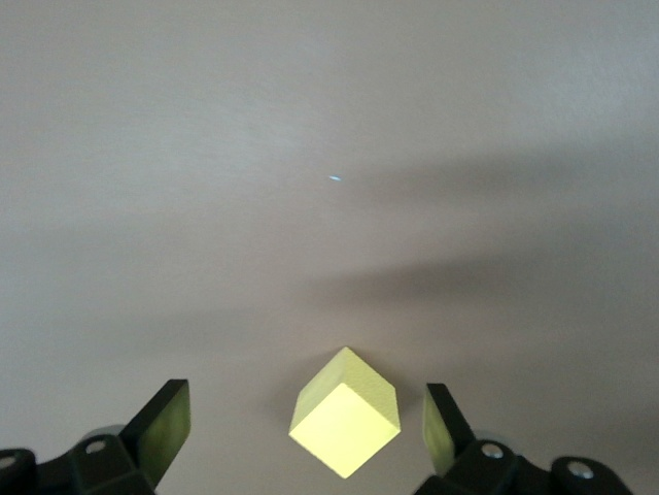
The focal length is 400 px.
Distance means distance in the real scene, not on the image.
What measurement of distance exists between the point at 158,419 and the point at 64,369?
33.2cm

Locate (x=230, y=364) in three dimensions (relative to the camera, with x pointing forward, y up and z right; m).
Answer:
(0.364, -0.103, -0.094)

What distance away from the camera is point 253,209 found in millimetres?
329

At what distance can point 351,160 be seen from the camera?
0.315m

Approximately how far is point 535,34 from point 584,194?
0.409 feet

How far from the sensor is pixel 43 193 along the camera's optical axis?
0.338 metres

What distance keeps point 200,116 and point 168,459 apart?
0.259 meters

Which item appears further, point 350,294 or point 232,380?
point 232,380

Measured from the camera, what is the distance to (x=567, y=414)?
353 mm

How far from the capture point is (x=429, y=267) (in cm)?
33.1

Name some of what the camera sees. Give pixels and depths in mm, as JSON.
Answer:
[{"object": "yellow block", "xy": [344, 425], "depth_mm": 303}]

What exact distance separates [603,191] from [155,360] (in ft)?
1.335

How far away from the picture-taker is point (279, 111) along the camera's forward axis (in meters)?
0.310

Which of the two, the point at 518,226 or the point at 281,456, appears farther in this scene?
the point at 281,456

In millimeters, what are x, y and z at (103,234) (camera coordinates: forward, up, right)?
(343, 15, -198)

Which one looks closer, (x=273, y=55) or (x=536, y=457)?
(x=273, y=55)

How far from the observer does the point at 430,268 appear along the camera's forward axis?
0.331m

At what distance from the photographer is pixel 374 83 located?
0.986 feet
